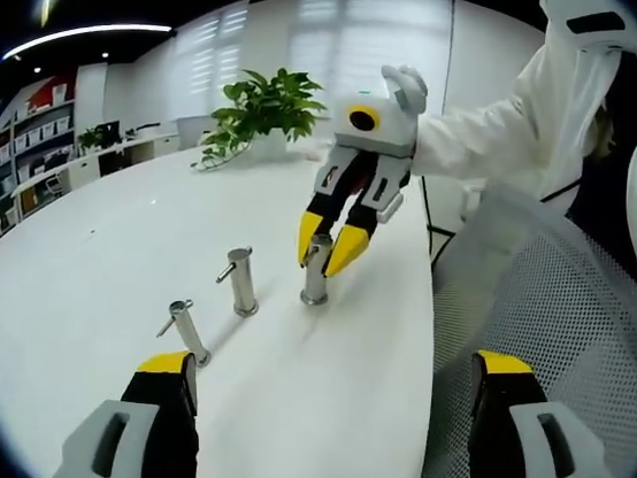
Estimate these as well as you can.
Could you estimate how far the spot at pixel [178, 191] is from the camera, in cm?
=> 52.7cm
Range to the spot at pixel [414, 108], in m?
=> 0.175m
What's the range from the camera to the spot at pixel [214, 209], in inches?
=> 17.4in
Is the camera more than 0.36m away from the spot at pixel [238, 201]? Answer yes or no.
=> yes
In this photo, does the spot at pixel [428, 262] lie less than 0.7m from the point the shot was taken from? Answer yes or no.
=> yes
